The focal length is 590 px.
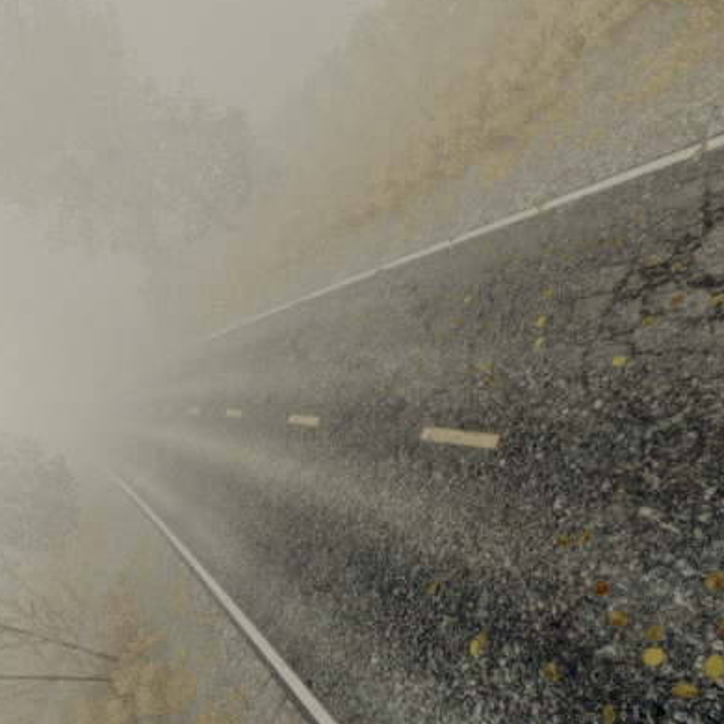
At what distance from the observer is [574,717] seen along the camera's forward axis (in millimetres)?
4354

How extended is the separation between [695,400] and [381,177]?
1211 cm

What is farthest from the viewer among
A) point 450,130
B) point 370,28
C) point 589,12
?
point 370,28

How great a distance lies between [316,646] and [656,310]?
568 centimetres

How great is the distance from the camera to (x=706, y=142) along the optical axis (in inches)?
258

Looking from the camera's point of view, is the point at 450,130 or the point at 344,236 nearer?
the point at 450,130

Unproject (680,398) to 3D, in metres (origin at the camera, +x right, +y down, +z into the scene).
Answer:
(2.63, 0.31, 5.01)

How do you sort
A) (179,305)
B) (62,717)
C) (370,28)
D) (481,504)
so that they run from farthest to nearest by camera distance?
(179,305) → (370,28) → (62,717) → (481,504)

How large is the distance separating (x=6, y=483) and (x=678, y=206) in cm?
2809

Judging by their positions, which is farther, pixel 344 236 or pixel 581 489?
pixel 344 236

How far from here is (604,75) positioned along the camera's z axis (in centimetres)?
942

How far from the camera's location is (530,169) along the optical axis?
9837mm

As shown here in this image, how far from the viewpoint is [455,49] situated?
16.5 metres

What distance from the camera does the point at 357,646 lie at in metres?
6.85

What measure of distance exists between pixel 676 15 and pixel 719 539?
25.4 ft

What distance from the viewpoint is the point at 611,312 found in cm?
621

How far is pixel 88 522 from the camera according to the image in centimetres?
2713

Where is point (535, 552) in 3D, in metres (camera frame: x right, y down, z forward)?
(1.57, 1.75, 5.39)

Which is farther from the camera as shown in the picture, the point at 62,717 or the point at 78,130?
the point at 78,130

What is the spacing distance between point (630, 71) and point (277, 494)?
8.77 m

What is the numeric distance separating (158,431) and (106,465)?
11213 mm

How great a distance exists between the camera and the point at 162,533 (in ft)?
54.8
